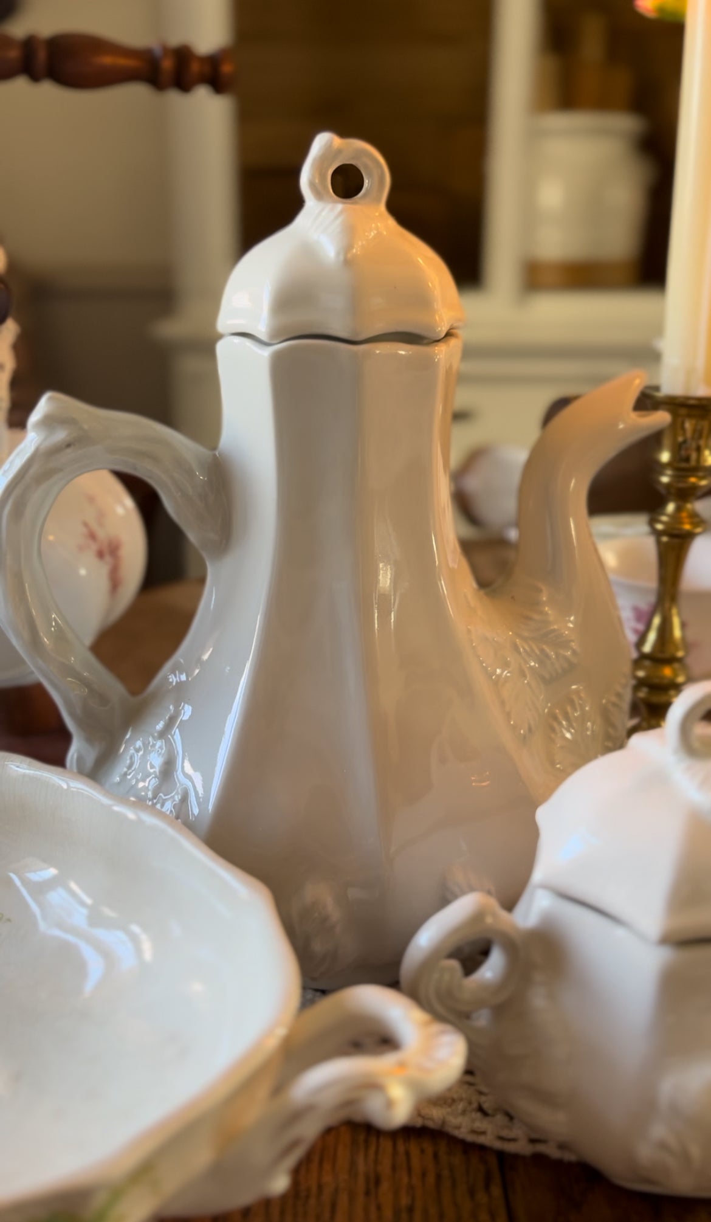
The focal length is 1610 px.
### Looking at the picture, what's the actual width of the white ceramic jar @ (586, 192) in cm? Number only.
11.1

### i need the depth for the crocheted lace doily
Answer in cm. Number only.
43.8

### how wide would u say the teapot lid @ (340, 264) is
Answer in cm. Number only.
5.9

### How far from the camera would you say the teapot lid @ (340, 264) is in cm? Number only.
44.7

